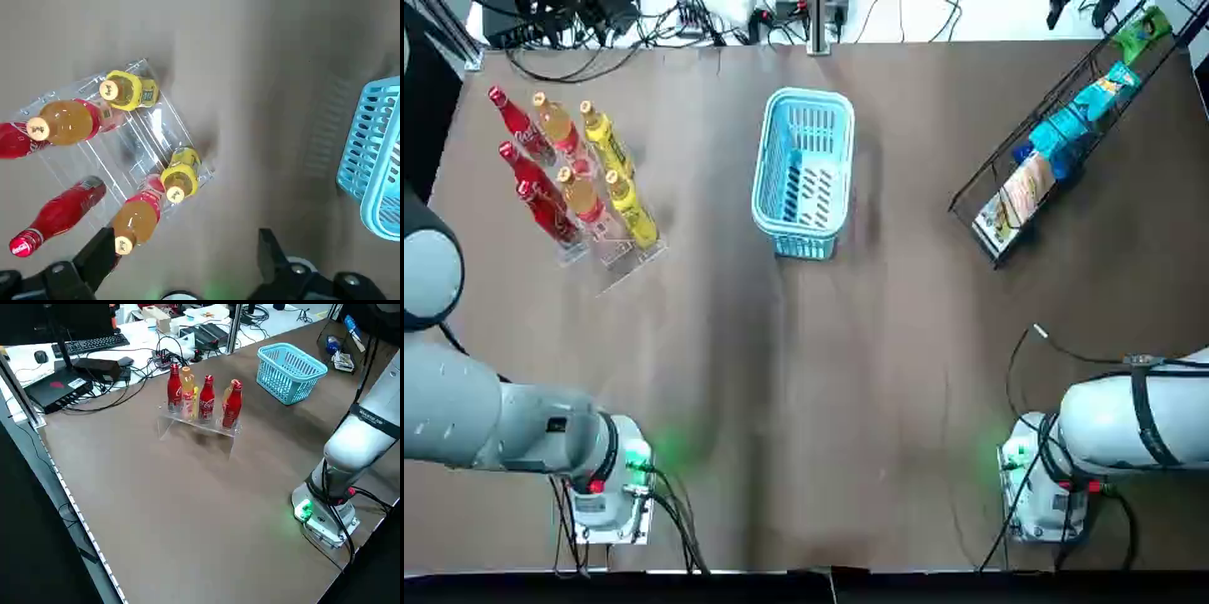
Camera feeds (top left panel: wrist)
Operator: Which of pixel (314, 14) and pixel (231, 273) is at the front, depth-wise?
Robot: Pixel (314, 14) is closer to the camera.
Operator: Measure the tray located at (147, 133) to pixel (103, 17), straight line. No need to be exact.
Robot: It's about 27 cm.
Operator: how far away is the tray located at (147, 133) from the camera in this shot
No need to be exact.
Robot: It's 59 cm away.
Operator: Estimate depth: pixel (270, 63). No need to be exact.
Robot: That's 54 cm.
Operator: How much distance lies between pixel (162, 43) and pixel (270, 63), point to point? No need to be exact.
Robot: ~25 cm
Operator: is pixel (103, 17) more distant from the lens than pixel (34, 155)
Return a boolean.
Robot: False
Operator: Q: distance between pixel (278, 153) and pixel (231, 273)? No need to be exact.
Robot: Somewhere around 36 cm.
